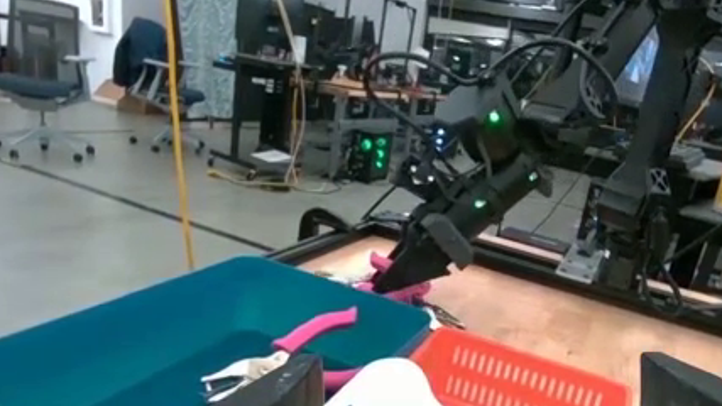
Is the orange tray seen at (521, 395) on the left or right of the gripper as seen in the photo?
Hmm, right.
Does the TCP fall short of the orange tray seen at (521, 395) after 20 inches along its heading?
No.
